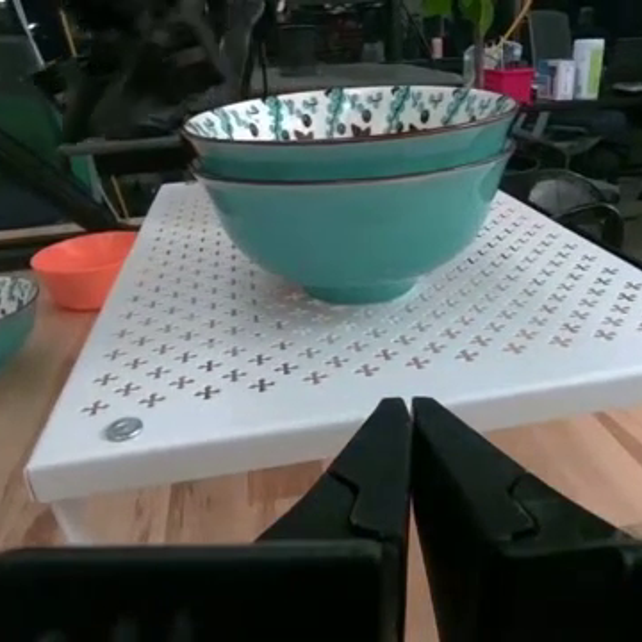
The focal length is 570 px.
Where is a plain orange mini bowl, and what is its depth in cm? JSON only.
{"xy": [68, 277], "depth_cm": 54.6}
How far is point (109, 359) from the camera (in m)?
0.19
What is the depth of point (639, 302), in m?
0.21
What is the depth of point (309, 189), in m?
0.16
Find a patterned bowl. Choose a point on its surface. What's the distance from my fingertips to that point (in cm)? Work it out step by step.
Where the fingertips would meet: pixel (415, 420), depth ≈ 10.9 cm
Patterned bowl: pixel (289, 150), depth ≈ 16.2 cm
Ahead = object depth - fingertip depth = 16.2 - 10.9 = 5.3 cm
Right of the fingertips ≈ -3.0 cm
Down from the fingertips ≈ -6.7 cm
Total distance = √(ahead² + right² + down²) = √(5.3² + (-3.0)² + (-6.7)²) = 9.1 cm
